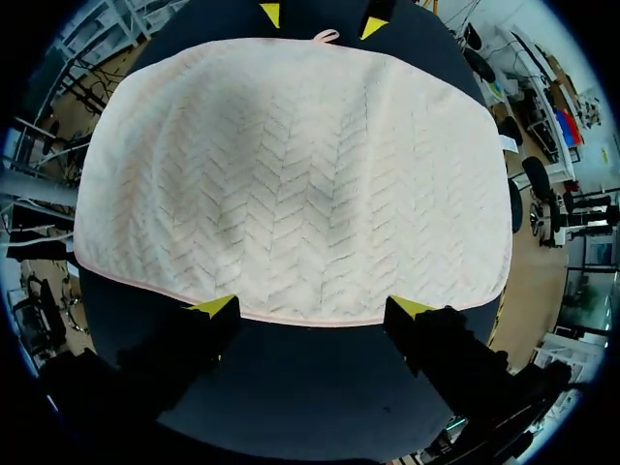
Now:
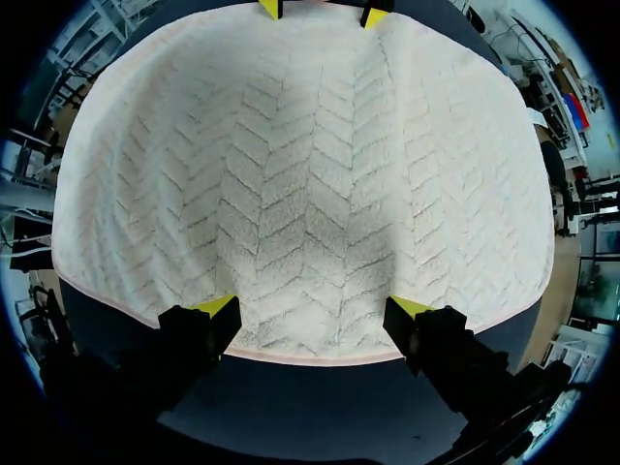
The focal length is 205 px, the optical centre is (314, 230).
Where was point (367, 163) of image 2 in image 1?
[343, 194]
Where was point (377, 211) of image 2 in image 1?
[347, 226]
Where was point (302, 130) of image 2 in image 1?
[302, 169]
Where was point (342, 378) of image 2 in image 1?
[323, 338]
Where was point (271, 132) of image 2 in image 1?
[281, 169]
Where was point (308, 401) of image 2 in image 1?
[299, 357]
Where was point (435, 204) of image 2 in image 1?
[389, 222]
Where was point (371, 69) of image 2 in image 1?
[355, 117]
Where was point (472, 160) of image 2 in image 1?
[426, 188]
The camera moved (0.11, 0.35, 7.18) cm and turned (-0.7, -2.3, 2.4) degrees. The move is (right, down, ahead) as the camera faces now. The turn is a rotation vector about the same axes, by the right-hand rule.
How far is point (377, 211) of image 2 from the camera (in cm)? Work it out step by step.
Match in image 1: (347, 226)
Lens distortion: small
With the camera's turn undone = (347, 226) rotated by (0.7, 2.3, -2.4) degrees = (355, 222)
Shift in x = 355 - 377 = -22 px
Pixels from centre = 355 - 314 = 41 px
Depth = (focal length · move right - pixels from centre · move ahead) / shift = (205 · 0.11 - 41 · 7.18) / (-22) = (22.55 - 294.38) / (-22) = -271.83 / (-22) = 12.4 cm
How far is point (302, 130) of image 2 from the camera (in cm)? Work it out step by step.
Match in image 1: (302, 169)
Lens distortion: too large to triangulate
Estimated depth ≈ 12.0 cm
